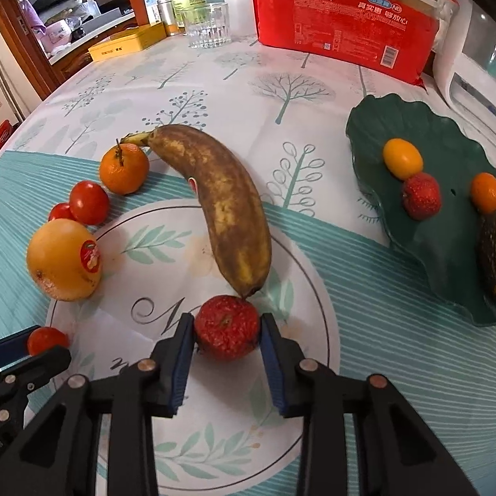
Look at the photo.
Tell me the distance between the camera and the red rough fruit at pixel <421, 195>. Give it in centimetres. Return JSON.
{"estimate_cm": 11.4}
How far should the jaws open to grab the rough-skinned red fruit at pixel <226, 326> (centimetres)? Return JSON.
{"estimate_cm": 3.1}
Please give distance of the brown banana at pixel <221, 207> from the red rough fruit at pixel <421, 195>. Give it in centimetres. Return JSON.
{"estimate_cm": 13.2}
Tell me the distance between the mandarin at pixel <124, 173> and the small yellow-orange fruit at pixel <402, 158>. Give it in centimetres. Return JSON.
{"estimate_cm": 20.6}
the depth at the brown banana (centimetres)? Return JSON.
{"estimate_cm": 11.7}
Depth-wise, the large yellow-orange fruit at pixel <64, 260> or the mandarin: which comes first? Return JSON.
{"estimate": "large yellow-orange fruit"}
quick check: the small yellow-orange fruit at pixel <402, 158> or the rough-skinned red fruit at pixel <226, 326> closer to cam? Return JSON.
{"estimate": "rough-skinned red fruit"}
